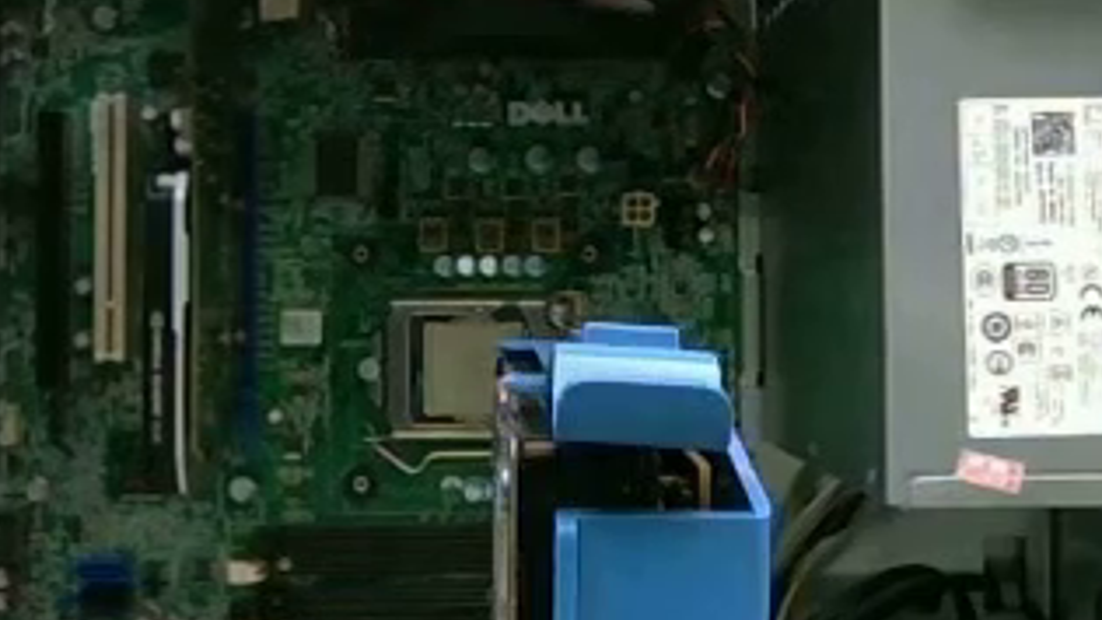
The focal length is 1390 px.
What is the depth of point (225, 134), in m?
0.414
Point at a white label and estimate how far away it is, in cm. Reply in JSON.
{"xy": [1051, 246], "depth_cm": 31.7}
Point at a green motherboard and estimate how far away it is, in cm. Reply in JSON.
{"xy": [351, 285], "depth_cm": 45.2}
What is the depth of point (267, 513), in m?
0.448
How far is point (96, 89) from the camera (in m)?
0.451
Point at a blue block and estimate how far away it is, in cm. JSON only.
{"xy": [659, 614], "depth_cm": 12.2}
